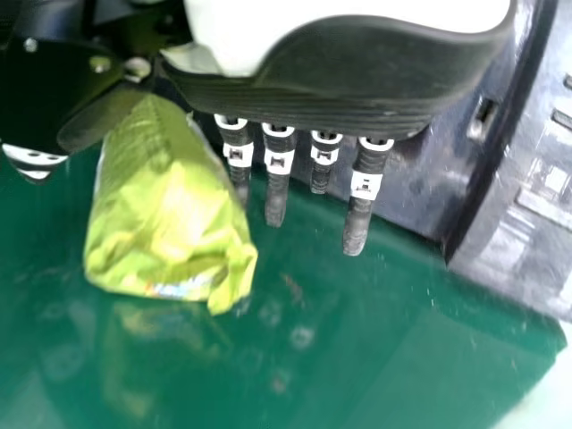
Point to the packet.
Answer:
(165, 215)

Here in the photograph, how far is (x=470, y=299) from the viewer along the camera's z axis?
0.578 ft

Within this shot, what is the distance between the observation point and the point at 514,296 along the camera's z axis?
0.584 feet
